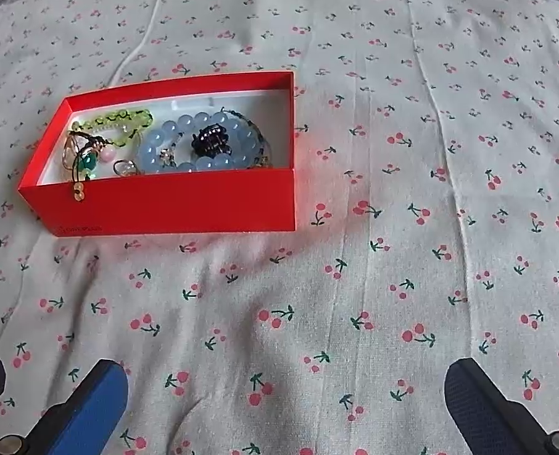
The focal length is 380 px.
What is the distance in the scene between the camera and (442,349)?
187mm

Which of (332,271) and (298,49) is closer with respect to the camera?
(332,271)

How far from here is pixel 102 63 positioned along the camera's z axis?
0.358 metres

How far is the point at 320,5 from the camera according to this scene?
0.380 metres

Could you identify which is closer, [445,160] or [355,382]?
[355,382]

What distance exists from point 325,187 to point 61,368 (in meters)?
0.210

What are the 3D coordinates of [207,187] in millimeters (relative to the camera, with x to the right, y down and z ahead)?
(-40, -23, 207)

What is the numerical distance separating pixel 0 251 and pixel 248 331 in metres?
0.207

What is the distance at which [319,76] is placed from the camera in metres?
0.314

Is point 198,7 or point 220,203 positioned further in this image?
point 198,7

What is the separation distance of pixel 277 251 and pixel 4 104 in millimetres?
382

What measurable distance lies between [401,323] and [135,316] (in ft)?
0.512

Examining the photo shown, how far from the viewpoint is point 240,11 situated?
1.229ft

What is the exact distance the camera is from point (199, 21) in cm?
38.3

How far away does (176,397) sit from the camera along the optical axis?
183 mm

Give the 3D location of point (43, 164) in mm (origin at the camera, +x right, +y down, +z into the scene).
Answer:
(-168, -48, 231)

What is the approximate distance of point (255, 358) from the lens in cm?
19.4

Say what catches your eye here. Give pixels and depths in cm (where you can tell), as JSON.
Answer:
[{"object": "cloth", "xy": [424, 238], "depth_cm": 22.7}, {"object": "bracelet", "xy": [184, 146]}]
